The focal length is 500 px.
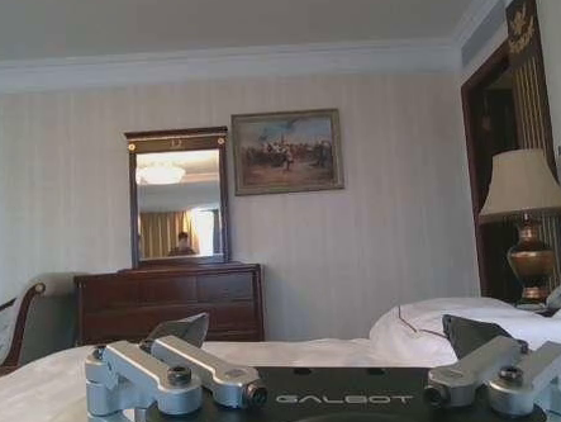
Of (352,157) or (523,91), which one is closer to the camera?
(523,91)

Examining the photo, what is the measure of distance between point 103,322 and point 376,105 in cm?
229.6

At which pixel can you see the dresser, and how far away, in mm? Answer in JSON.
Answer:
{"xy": [171, 302], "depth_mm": 2972}

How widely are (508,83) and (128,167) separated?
8.503 feet

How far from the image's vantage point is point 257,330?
2.923 meters

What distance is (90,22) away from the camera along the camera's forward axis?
10.020 feet

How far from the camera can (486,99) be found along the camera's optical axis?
3.286 meters

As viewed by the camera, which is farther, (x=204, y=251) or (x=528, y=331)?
(x=204, y=251)

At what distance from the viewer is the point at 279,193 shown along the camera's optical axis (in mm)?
3450

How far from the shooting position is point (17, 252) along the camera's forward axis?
11.301ft

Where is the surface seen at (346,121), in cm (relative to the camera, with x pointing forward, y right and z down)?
(350.0, 46.8, -63.8)

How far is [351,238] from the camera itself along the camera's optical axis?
11.157 ft

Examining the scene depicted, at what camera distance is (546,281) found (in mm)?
2118

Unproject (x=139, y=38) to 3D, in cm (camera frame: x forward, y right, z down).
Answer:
(328.7, -92.0, -113.2)

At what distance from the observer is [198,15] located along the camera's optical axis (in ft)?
10.019

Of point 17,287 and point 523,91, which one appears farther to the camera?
point 17,287

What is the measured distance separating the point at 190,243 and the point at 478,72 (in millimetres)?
2190

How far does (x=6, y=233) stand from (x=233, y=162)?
5.320 ft
